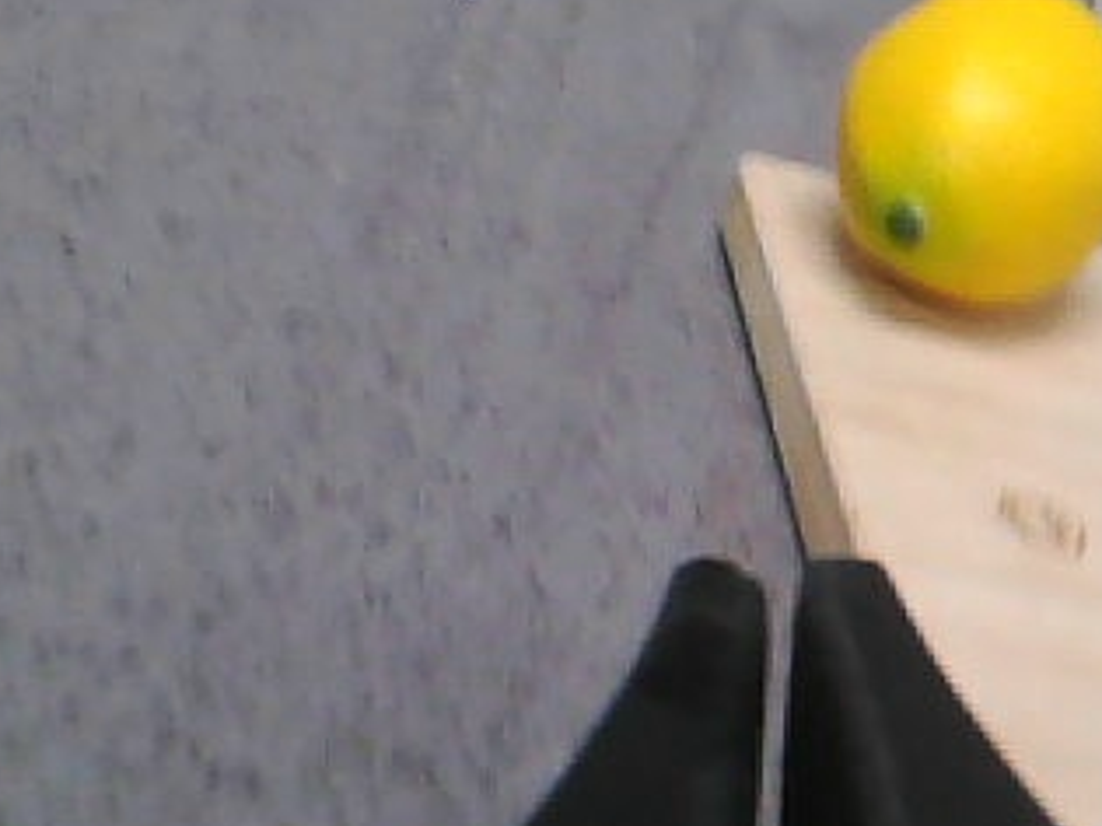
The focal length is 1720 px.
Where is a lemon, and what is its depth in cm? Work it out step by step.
Location: (998, 120)
Endpoints: (879, 33), (1092, 246)
Apparent span = √((1092 − 879)² + (246 − 33)²) = 301 px
Actual span ≈ 6.4 cm
Depth = focal length × actual span / apparent span = 1720 × 6.4 / 301 = 36.6 cm
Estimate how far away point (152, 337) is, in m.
0.299
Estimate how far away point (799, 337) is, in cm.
34.0
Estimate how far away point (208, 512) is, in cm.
26.1
